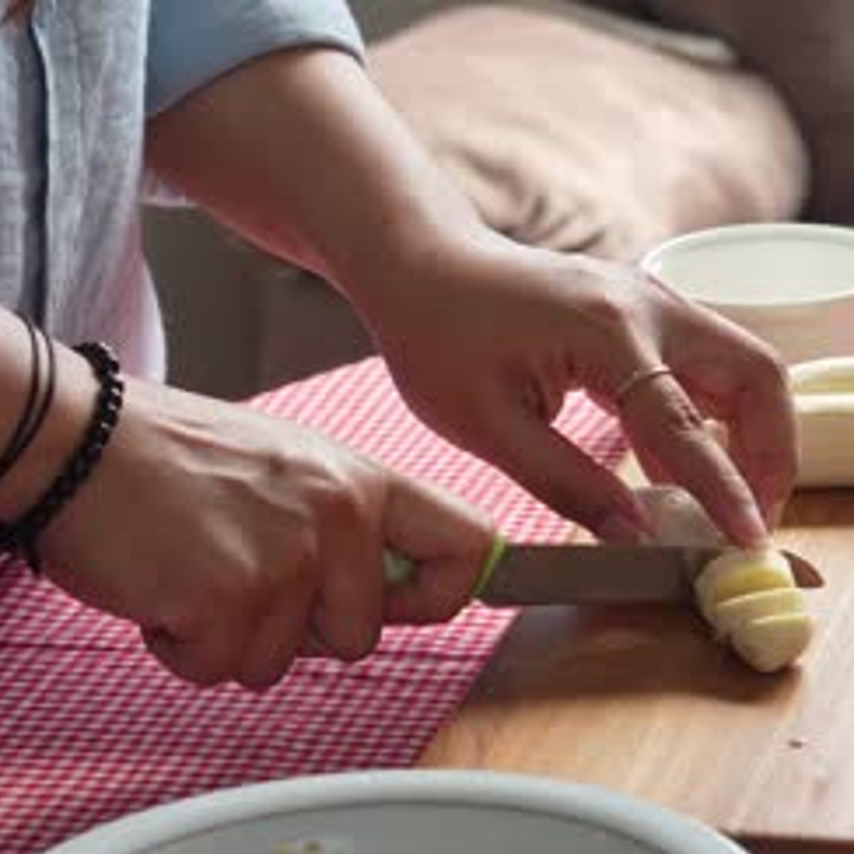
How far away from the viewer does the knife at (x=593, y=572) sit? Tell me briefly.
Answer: The knife at (x=593, y=572) sits 182.2 centimetres from the camera.
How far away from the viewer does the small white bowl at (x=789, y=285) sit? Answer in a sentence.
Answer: The small white bowl at (x=789, y=285) sits 219.6 centimetres from the camera.
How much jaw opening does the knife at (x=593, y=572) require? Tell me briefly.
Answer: In reality, the knife at (x=593, y=572) is 2.1 centimetres wide.
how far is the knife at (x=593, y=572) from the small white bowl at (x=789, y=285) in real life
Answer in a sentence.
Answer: Measured point to point, the small white bowl at (x=789, y=285) and the knife at (x=593, y=572) are 40.3 centimetres apart.
